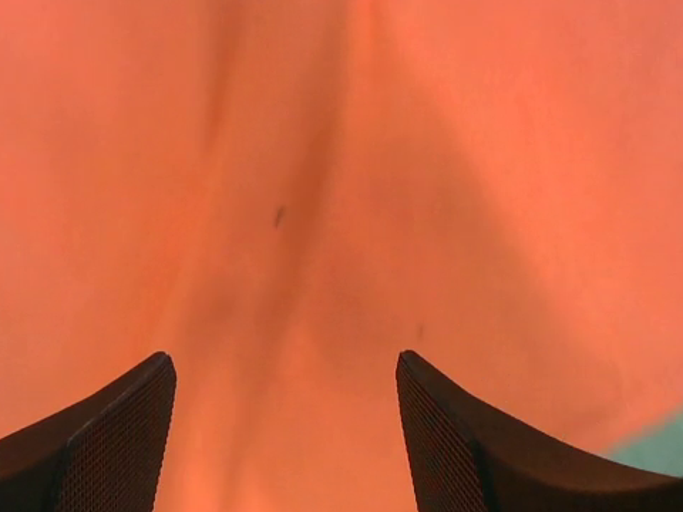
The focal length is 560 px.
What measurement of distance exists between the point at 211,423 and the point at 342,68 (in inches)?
5.71

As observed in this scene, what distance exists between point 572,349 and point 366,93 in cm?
12.4

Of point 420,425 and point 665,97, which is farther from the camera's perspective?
point 665,97

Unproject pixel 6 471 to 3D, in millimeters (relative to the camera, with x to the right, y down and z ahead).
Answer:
(-45, 29, 71)

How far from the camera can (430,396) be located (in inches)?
4.44

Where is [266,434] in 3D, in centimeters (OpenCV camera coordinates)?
(-3.1, 7.4, 22.7)

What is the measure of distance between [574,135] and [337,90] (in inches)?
3.17

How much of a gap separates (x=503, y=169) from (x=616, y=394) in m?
0.104

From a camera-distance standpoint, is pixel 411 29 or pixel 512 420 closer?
pixel 512 420

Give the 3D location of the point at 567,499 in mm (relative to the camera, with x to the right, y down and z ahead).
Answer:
(22, 24, 54)

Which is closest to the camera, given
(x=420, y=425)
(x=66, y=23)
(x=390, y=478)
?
(x=420, y=425)

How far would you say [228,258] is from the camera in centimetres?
20.4

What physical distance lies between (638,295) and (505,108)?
0.086m

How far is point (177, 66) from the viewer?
0.608ft

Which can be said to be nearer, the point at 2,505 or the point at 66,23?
the point at 2,505

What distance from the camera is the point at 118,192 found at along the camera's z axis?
19.6 centimetres

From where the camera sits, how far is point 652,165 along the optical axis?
0.200 m

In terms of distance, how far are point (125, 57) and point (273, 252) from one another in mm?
82

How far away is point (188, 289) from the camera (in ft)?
0.680

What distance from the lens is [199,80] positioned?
18.7 cm

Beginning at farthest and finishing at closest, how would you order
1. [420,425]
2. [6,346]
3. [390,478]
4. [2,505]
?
[390,478]
[6,346]
[420,425]
[2,505]

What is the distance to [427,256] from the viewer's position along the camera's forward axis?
0.206 meters

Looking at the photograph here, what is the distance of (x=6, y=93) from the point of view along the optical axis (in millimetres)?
186
